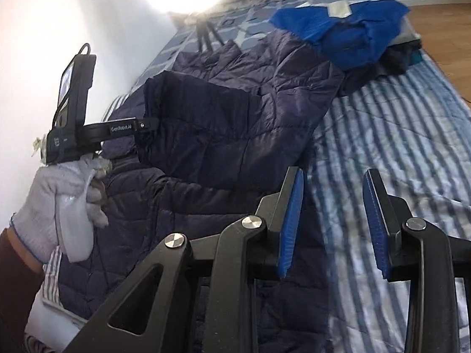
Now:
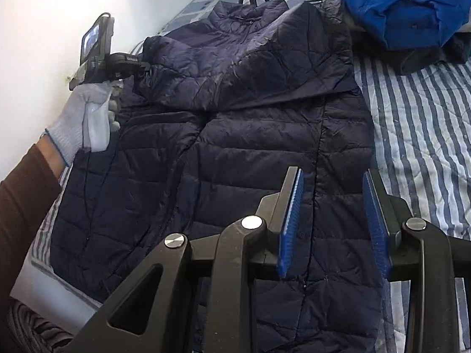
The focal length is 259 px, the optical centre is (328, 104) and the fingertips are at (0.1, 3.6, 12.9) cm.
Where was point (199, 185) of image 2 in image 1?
[173, 216]
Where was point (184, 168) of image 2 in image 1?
[160, 205]
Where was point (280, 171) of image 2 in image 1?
[235, 197]
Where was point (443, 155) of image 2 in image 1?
[382, 164]
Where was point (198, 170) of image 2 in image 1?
[171, 205]
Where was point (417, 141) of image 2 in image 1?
[357, 155]
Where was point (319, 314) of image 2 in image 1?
[276, 314]
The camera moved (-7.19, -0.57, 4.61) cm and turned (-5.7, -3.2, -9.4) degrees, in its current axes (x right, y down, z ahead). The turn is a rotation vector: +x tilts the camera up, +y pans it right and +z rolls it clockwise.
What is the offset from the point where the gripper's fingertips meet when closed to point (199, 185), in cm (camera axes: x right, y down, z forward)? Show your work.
In image 1: (173, 216)
Lens distortion: too large to triangulate
Depth ≈ 29.5 cm
Right of the camera ≈ -16.8 cm
Down from the camera ≈ 10.5 cm
Offset = (right, down, depth) - fingertips = (-16.8, 10.5, 29.5) - (0.1, 3.6, 12.9) = (-16.9, 6.9, 16.6) cm
Between the fingers? no
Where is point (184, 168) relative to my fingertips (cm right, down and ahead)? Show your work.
In image 1: (160, 205)
Lens distortion: too large to triangulate
Depth ≈ 30.3 cm
Right of the camera ≈ -19.4 cm
Down from the camera ≈ 8.7 cm
Offset = (right, down, depth) - fingertips = (-19.4, 8.7, 30.3) - (0.1, 3.6, 12.9) = (-19.5, 5.1, 17.4) cm
Between the fingers? no
